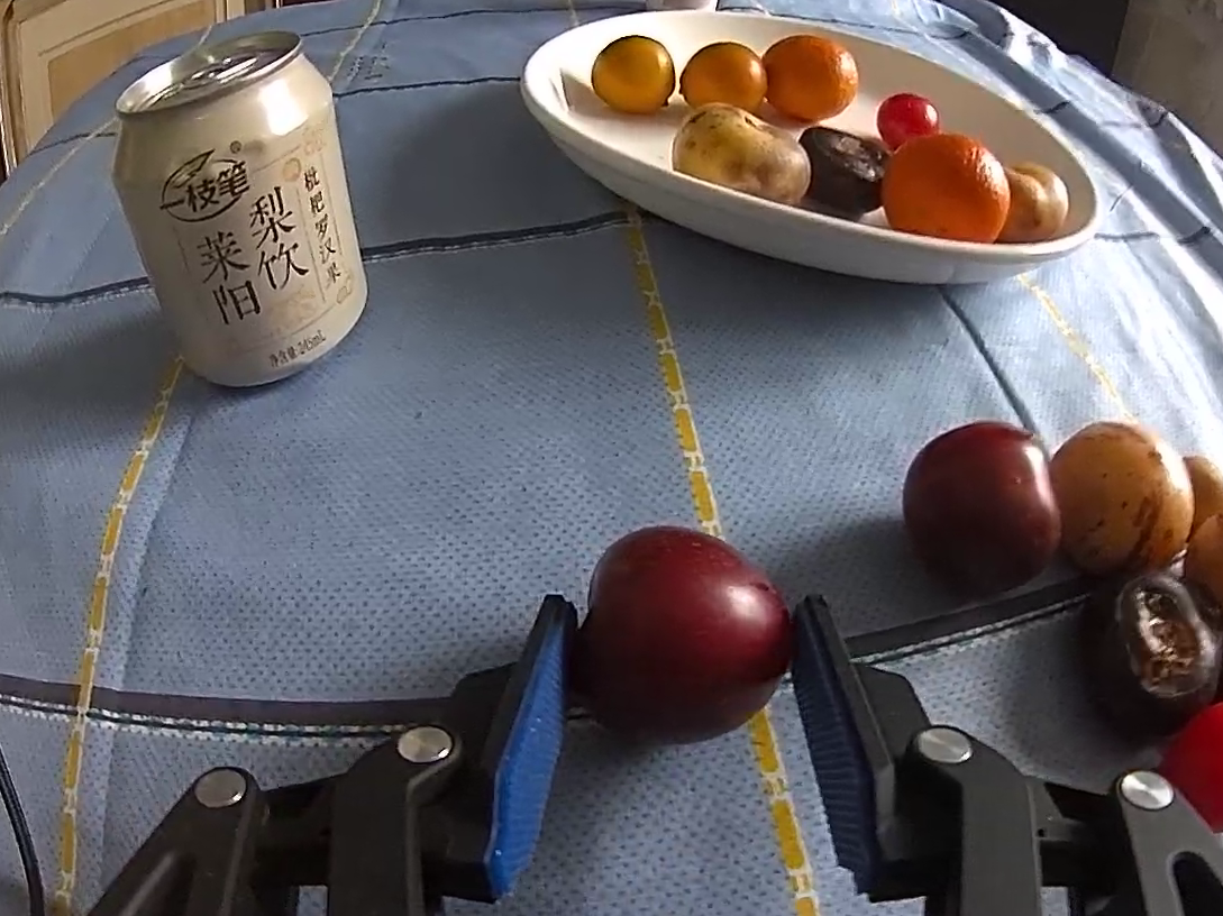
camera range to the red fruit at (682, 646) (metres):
0.107
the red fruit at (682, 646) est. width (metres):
0.035
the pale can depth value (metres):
0.126
